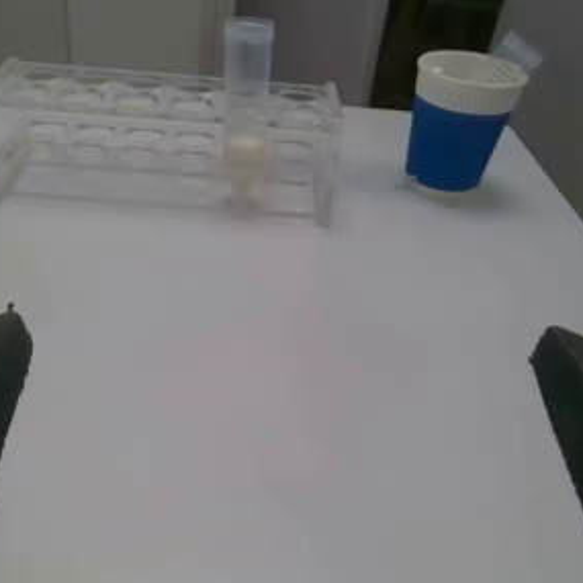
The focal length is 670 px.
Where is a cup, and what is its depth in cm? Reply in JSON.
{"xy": [469, 80], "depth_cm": 48.7}
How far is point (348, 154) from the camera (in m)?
0.564
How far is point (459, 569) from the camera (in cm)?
26.5
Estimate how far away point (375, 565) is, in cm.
26.4
